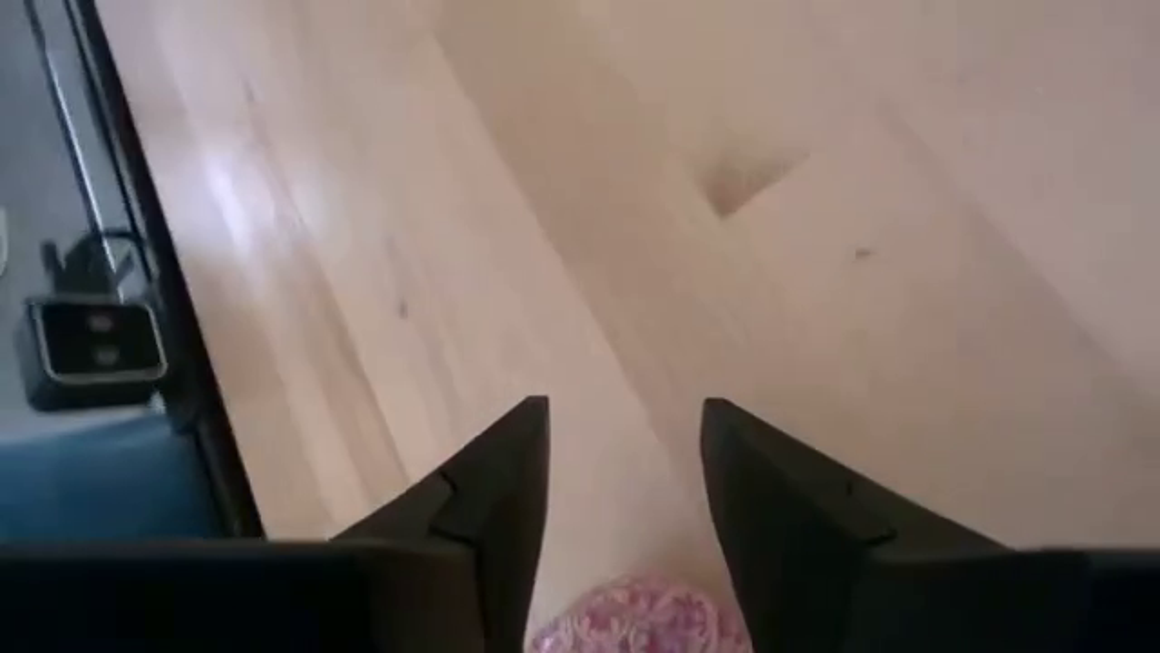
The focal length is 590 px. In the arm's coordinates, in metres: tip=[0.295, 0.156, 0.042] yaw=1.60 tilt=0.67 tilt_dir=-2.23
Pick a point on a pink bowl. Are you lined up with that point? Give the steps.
Pink bowl: at (638, 615)
Where the gripper would land, going straight down: (728, 401)
Error right in the picture ≈ -0.024 m
Error up in the picture ≈ -0.059 m
Picture right, in the arm's axes = (cos(yaw), sin(yaw)) = (cos(1.60), sin(1.60)) = (-0.029, 1.000)
Picture up, in the arm's axes = (-sin(yaw), cos(yaw)) = (-1.000, -0.029)
Move = error right · picture right + error up · picture up = -0.024 · (-0.029, 1.000) + (-0.059) · (-1.000, -0.029) = (0.060, -0.022) m
Target = tip + move = (0.295, 0.156) + (0.060, -0.022) = (0.355, 0.134) m
Distance to move = √(0.060² + (-0.022)²) = 0.064 m
Lined up (within 0.02 m)? 0.064 ≥ 0.02, so no
